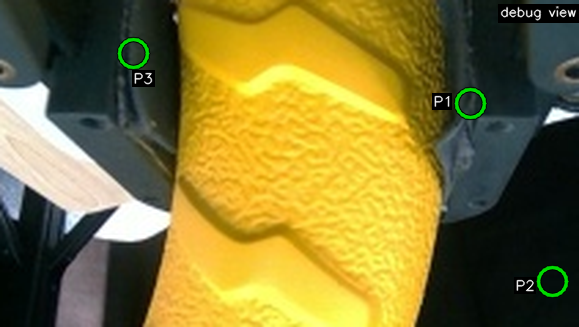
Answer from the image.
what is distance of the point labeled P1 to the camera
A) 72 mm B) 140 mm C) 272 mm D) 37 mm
A)
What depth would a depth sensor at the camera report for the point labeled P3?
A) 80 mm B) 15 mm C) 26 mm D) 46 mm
A)
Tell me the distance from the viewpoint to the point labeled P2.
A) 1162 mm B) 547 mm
A)
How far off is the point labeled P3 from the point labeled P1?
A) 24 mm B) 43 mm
B)
